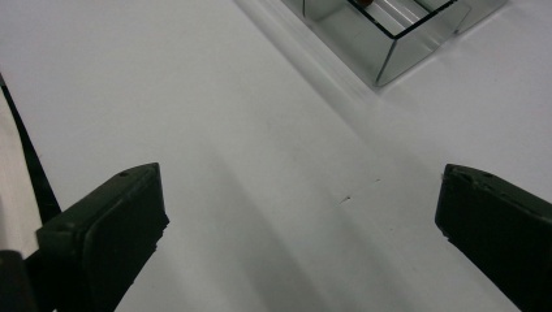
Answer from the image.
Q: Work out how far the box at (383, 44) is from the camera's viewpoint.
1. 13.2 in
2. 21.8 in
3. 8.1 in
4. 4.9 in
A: 4
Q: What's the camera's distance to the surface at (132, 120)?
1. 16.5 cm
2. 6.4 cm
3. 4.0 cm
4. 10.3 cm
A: 1
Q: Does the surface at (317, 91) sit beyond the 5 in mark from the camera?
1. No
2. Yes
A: 2
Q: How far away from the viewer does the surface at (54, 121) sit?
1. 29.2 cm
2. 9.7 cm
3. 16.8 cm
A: 3
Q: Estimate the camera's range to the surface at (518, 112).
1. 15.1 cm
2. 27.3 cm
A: 1
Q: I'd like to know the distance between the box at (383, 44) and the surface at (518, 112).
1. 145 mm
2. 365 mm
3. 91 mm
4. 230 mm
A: 3
